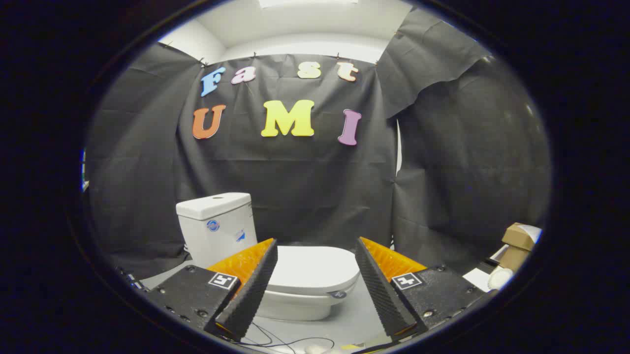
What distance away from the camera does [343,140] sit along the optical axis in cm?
115.7

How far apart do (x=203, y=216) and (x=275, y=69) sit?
1.416 m

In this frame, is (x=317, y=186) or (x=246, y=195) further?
(x=317, y=186)

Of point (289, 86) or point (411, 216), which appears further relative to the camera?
point (289, 86)

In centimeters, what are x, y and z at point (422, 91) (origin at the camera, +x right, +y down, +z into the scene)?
(55.6, -54.9, 58.4)

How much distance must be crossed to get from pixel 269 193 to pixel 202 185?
0.613 metres

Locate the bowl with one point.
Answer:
[299, 304]

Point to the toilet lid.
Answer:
[315, 268]

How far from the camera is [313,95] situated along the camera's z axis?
3.591ft

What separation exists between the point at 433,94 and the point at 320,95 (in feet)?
2.826

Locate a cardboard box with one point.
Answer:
[519,244]

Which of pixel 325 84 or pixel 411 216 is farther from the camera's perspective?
pixel 325 84

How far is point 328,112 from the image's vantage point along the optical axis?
44.29 inches

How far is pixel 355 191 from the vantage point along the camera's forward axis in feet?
4.020

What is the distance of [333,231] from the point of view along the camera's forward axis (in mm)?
1254

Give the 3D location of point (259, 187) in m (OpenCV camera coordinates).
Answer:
(-0.461, 0.073, 1.160)

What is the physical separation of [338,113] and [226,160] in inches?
38.17

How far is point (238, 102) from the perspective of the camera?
1018 millimetres

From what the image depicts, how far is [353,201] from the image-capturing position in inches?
48.53

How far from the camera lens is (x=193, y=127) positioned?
0.969 metres
